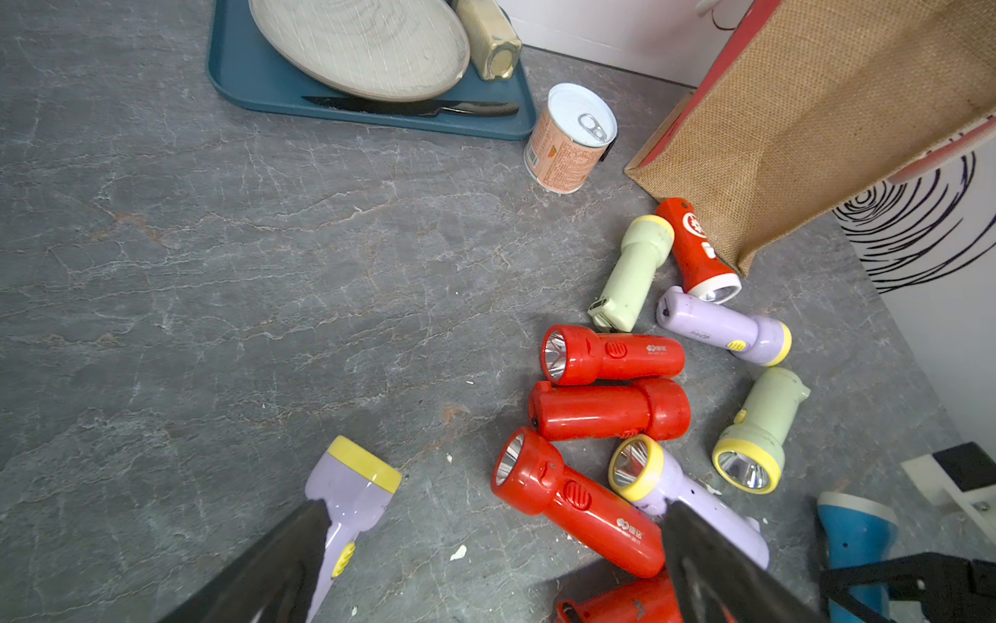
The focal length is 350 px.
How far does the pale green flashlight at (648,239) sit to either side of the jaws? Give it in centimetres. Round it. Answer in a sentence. The TCP must translate sideways to align with the pale green flashlight at (648,239), by 15 cm to the right.
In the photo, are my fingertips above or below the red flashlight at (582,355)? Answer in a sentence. In the photo, the fingertips are below the red flashlight at (582,355).
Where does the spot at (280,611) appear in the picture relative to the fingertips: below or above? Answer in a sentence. The spot at (280,611) appears below the fingertips in the picture.
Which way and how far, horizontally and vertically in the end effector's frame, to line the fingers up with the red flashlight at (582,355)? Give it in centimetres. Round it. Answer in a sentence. In the gripper frame, pointing the fingers straight at the red flashlight at (582,355) calls for a shift of 7 cm to the right and 5 cm down.
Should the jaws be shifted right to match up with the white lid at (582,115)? Yes
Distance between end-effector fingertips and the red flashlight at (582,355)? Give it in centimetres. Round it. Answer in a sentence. The separation between the fingertips and the red flashlight at (582,355) measures 18 cm.
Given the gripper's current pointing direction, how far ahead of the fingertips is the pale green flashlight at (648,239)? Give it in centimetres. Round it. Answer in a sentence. The forward distance from the fingertips along the tool axis to the pale green flashlight at (648,239) is 26 cm.
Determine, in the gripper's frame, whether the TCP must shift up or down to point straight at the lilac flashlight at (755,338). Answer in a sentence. To aim directly at the lilac flashlight at (755,338), the end effector must shift, in its own frame, down.
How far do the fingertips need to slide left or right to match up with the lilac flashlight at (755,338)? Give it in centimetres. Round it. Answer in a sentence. Compared with the fingertips, the lilac flashlight at (755,338) sits off to the side by 25 cm to the right.
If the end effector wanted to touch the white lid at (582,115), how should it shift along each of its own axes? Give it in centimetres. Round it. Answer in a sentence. The TCP reaches the white lid at (582,115) after a tool-frame translation of 9 cm to the right, 10 cm up and 32 cm forward.
